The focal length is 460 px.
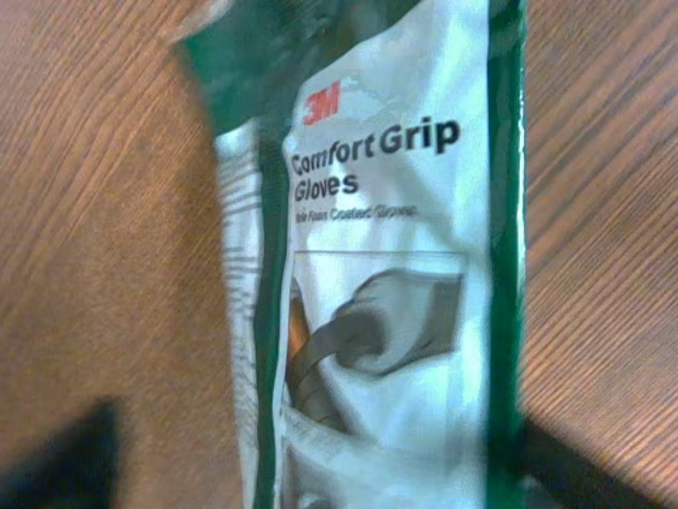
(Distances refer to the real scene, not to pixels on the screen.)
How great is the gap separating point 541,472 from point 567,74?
14.5 cm

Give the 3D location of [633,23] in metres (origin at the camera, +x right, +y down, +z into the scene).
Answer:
(0.101, -0.079, 0.165)

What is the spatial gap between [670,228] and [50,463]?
19.2cm

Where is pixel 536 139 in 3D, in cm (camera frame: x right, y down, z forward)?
(7.1, -4.2, 17.2)

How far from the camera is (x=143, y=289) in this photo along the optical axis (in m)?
0.21

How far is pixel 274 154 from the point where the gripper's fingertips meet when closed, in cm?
9.9

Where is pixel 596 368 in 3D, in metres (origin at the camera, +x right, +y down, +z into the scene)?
(0.093, 0.041, 0.173)

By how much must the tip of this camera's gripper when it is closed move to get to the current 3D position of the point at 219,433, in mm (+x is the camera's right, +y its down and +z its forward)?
(-45, 47, 109)

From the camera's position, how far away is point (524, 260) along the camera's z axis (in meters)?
0.17

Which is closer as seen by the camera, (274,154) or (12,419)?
(274,154)

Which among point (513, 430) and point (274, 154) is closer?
point (513, 430)

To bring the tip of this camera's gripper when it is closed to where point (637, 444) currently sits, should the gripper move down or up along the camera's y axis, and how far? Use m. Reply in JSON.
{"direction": "down", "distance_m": 0.034}

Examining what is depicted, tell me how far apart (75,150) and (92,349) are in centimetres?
9.6

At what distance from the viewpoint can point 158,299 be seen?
0.20 m

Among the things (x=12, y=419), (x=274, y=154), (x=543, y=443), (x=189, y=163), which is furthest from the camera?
(x=12, y=419)

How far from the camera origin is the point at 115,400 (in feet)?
0.70

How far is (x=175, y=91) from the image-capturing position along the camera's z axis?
19.7 centimetres

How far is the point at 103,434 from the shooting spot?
84 mm

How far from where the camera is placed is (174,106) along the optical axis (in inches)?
7.78

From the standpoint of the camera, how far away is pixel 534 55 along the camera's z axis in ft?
0.56

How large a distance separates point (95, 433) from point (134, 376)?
0.14 metres

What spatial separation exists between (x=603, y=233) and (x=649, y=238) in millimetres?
14

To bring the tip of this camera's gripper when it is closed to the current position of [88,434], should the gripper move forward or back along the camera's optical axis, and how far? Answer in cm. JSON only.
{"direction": "back", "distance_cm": 1.7}

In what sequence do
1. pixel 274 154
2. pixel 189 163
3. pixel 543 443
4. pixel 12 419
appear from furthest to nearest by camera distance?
pixel 12 419
pixel 189 163
pixel 274 154
pixel 543 443

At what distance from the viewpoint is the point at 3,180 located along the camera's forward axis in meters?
0.22

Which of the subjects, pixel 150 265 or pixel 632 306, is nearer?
pixel 632 306

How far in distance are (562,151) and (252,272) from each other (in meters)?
0.12
